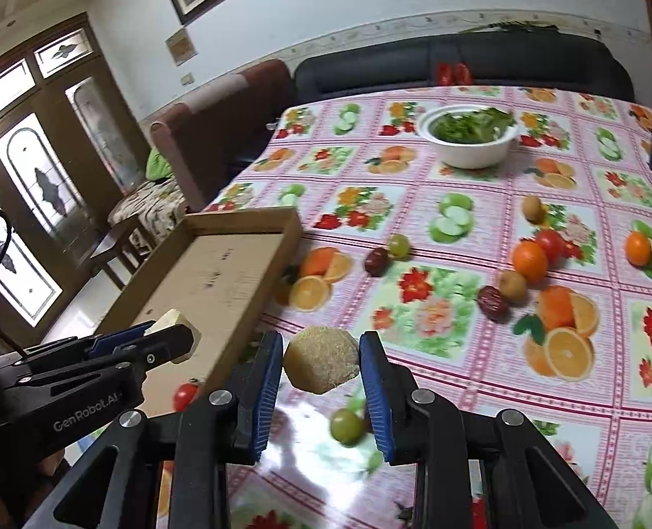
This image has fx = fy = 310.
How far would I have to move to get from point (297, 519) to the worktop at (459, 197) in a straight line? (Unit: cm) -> 36.0 cm
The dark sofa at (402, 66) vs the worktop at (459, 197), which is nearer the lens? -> the worktop
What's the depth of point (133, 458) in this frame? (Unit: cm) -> 5.0 cm
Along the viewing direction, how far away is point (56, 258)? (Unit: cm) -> 212.3 cm
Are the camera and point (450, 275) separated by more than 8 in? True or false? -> true
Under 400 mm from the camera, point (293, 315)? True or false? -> true
